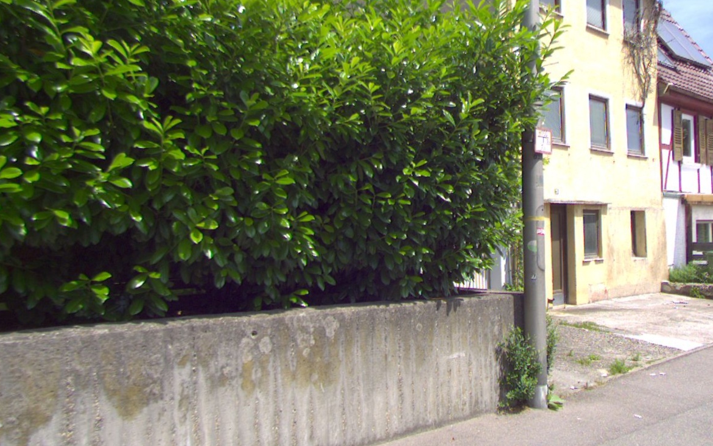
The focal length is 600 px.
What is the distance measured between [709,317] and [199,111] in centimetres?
979

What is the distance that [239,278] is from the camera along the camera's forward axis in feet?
11.2

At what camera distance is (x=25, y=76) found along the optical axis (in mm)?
2751

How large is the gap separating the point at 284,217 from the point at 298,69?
0.79 m

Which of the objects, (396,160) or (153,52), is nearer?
(153,52)

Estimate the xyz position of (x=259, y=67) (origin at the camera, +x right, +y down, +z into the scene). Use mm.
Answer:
(-491, -756, 3107)

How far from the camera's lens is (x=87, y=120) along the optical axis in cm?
290

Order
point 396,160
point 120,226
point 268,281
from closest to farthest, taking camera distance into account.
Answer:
point 120,226
point 268,281
point 396,160

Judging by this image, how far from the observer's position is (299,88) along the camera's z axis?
11.5ft

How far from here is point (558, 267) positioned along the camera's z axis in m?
11.7

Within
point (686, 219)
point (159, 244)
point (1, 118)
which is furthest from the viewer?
point (686, 219)

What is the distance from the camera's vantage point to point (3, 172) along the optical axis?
2.60m

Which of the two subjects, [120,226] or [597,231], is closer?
[120,226]

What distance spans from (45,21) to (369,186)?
1.98 meters

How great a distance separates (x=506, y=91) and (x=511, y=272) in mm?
6259

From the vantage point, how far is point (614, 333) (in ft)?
26.3

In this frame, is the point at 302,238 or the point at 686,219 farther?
the point at 686,219

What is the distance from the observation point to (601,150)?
41.1 feet

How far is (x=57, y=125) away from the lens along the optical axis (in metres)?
2.75

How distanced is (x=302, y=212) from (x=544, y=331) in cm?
536

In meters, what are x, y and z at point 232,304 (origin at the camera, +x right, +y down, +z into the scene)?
(-0.82, 0.52, 4.09)

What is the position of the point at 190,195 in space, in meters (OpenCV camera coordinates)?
(-0.86, -0.14, 3.20)

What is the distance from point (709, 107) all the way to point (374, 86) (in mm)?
15232
